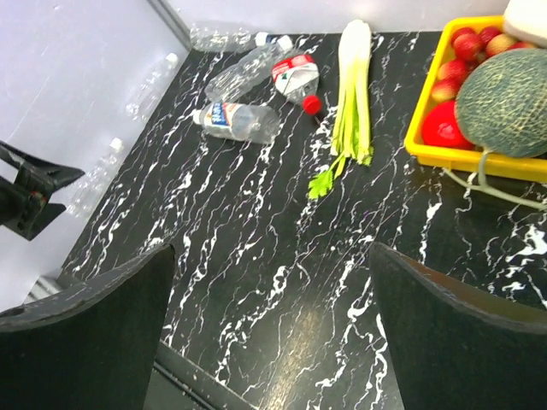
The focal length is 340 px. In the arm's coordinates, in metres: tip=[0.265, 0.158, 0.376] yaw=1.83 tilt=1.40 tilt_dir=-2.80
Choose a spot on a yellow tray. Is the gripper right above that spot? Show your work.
Yellow tray: at (528, 170)
Spot straight below the gripper: (391, 344)
Error right in the image ≈ 0.204 m
Error up in the image ≈ 0.185 m
Image right, in the arm's axes = (cos(yaw), sin(yaw)) = (cos(1.83), sin(1.83)) = (-0.256, 0.967)
Image up, in the arm's axes = (-sin(yaw), cos(yaw)) = (-0.967, -0.256)
Move = error right × image right + error up × image up = 0.204 × (-0.256, 0.967) + 0.185 × (-0.967, -0.256) = (-0.231, 0.150) m
Target = tip + move = (0.265, 0.158) + (-0.231, 0.150) = (0.034, 0.308) m
Distance to move = √((-0.231)² + 0.150²) = 0.275 m
Lined up (within 0.02 m)? 0.275 ≥ 0.02, so no
